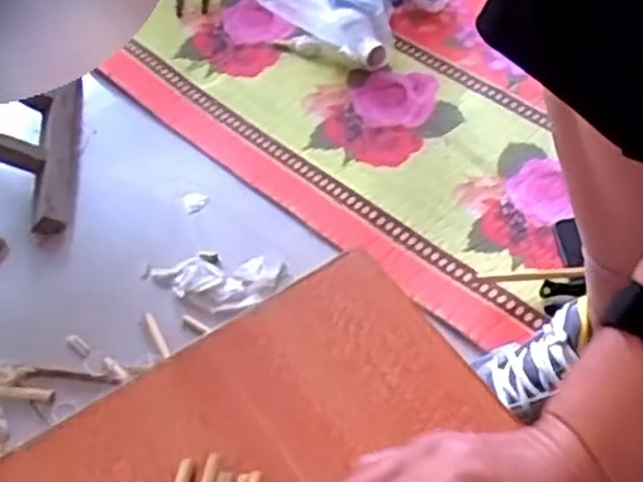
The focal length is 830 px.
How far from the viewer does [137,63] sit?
990 millimetres

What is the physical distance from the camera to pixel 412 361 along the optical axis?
50.1 cm

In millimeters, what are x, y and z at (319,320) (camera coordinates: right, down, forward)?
(0, 50, 528)

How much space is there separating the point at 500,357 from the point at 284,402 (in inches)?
10.05

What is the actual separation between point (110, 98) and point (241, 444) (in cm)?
63.3

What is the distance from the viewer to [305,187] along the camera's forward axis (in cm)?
89.1

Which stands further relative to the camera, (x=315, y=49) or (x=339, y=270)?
(x=315, y=49)

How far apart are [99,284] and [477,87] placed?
0.463 meters

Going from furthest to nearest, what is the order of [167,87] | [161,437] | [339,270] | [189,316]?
1. [167,87]
2. [189,316]
3. [339,270]
4. [161,437]

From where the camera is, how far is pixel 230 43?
1.024 metres

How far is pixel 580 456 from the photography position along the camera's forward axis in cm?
35.1

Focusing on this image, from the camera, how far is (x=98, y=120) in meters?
1.000

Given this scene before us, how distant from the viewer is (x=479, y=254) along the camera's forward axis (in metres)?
0.805

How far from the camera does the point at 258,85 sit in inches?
39.48

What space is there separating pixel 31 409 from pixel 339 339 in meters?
0.385

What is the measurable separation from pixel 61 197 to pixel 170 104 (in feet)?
0.545

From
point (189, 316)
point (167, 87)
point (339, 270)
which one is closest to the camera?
point (339, 270)

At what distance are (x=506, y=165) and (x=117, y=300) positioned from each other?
0.421 m

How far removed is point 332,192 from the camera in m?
0.881

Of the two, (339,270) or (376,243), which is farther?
(376,243)

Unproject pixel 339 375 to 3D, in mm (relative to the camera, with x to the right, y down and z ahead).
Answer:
(12, 80, 504)

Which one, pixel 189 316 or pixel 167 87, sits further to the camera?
pixel 167 87

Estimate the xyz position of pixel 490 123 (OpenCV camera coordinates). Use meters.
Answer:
(0.189, -0.132, 0.910)
